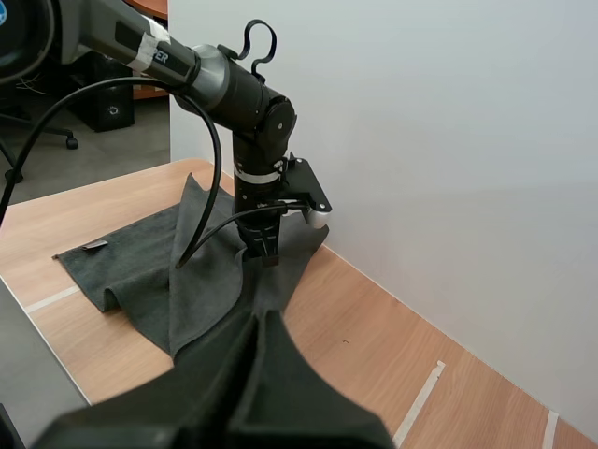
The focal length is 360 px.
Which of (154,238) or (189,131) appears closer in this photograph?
(154,238)

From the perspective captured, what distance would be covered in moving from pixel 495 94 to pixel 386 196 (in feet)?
0.688

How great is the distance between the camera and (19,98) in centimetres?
214.1

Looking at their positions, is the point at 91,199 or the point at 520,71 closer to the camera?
the point at 520,71

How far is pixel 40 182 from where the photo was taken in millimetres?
1643

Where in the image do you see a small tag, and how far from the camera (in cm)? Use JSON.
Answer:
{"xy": [92, 246], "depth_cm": 55.2}

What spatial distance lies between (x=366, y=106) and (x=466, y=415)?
0.462m

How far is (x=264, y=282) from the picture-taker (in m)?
0.581

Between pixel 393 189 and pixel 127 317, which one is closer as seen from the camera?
pixel 127 317

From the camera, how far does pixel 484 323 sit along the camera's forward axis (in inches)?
21.71

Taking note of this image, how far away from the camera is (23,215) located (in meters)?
0.578

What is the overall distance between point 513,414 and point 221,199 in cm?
60.7

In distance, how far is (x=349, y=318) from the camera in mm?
581

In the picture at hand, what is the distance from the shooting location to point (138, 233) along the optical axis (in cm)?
60.5

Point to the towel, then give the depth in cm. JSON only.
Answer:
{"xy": [139, 272], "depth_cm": 54.6}

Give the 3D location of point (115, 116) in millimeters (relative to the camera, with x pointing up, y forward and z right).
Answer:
(654, 2112, -1106)

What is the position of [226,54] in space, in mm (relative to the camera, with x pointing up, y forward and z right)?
(167, 347, -74)

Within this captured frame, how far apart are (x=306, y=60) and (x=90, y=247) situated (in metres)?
0.444

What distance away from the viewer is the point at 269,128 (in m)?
0.381
